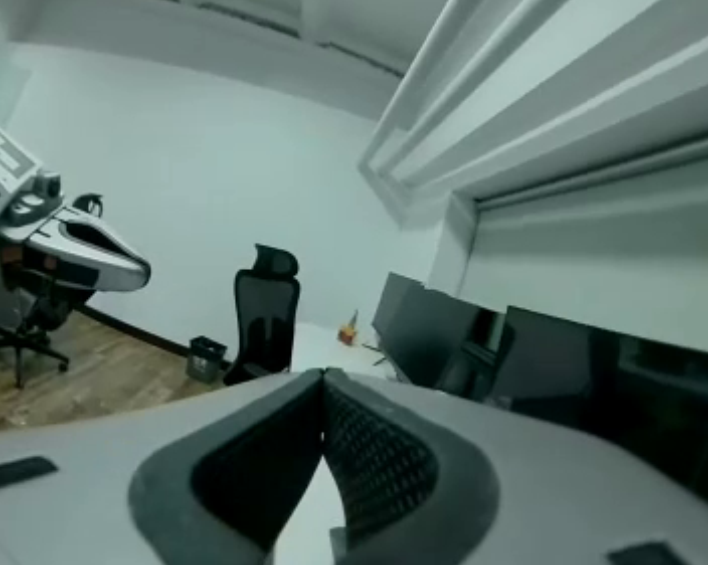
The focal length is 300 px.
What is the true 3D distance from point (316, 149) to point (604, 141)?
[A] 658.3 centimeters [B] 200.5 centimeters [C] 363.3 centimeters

B

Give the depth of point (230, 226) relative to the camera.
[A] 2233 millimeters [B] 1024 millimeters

A

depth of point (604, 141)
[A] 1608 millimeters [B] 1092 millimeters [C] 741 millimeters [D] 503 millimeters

C

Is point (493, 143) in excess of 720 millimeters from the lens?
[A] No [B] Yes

B

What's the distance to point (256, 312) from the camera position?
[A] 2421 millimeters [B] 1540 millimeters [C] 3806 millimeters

B

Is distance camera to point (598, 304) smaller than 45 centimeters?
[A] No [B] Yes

A

